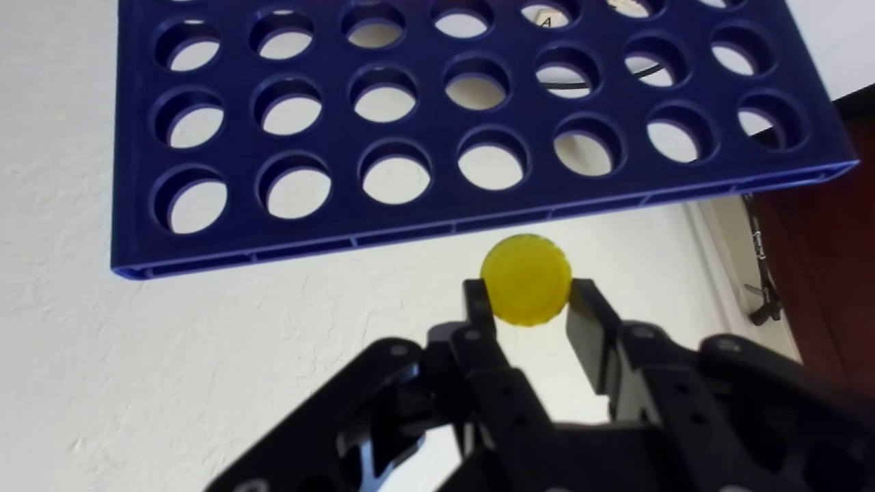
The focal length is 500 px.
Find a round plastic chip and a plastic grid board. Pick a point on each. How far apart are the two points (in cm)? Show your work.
Round plastic chip: pixel (527, 268), depth ~ 16.4 cm
Plastic grid board: pixel (247, 238), depth ~ 16.5 cm
Gap in the image plane ~ 9.2 cm
Depth gap = 16.5 - 16.4 = 0.1 cm
Distance = sqrt(gap in the image plane**2 + depth gap**2) = sqrt(9.2**2 + 0.1**2) = 9.2 cm
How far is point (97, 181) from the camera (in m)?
0.256
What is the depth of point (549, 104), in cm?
18.2
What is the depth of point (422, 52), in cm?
18.8
